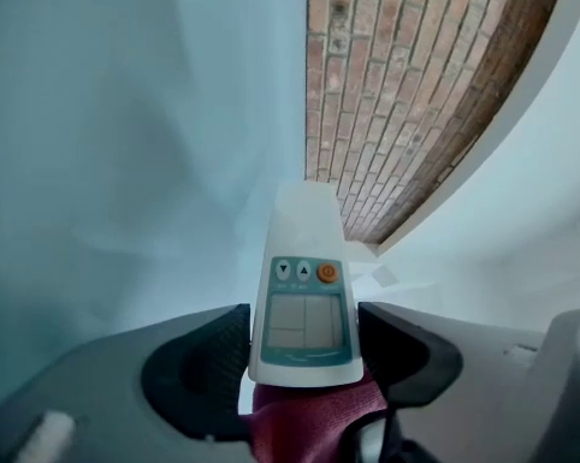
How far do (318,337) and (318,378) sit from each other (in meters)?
0.019

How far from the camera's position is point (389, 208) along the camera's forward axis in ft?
3.247

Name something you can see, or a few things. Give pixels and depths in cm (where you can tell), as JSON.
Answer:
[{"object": "remote", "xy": [302, 300], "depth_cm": 8.9}, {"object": "cloth", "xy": [307, 438]}]

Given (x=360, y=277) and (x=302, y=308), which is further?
(x=360, y=277)

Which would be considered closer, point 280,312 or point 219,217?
point 280,312

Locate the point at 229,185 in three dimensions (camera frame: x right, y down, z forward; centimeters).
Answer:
(-5.0, -3.7, 14.4)

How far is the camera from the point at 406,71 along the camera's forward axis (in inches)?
13.44

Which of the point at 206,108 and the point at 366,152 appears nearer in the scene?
the point at 206,108

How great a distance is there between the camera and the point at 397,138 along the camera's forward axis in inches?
22.05

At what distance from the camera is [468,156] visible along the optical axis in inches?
18.74

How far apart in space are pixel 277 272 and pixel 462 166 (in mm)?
852

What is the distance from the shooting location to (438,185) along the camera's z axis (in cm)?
73.2

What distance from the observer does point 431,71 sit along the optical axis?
314 millimetres

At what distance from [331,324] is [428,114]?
2.352 feet

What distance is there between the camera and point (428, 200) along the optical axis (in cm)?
76.7

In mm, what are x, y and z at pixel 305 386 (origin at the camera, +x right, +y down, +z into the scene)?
(6, 70, 69)

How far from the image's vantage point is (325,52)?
1.142 feet
